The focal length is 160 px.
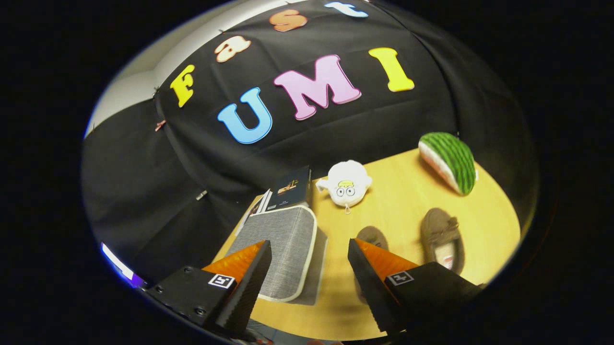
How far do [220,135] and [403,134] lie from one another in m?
1.066

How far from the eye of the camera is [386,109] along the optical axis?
0.643 metres

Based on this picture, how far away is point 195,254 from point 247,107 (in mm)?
1108

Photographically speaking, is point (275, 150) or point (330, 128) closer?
point (330, 128)

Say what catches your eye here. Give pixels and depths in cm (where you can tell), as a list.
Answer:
- white plush toy (346, 183): 50.2 cm
- watermelon-slice plush (449, 160)
- grey fabric storage box (283, 251): 25.6 cm
- wooden table (403, 201): 42.9 cm

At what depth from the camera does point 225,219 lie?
1.010 metres

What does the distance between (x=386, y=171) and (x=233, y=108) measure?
87.3 cm

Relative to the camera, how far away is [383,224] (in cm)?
39.6

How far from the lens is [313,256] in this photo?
13.31 inches

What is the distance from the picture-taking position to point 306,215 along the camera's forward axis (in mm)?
347

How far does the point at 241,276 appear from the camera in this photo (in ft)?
0.253

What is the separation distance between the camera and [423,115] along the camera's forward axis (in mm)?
618

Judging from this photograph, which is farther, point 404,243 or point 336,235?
point 336,235

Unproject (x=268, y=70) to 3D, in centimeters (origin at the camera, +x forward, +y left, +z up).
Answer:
(59.3, 21.9, 63.5)

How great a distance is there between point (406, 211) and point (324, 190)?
0.373 metres

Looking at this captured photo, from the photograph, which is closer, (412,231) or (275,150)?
(412,231)

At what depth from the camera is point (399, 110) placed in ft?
2.074

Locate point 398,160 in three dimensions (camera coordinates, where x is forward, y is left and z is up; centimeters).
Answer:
(61.3, -38.4, 9.1)
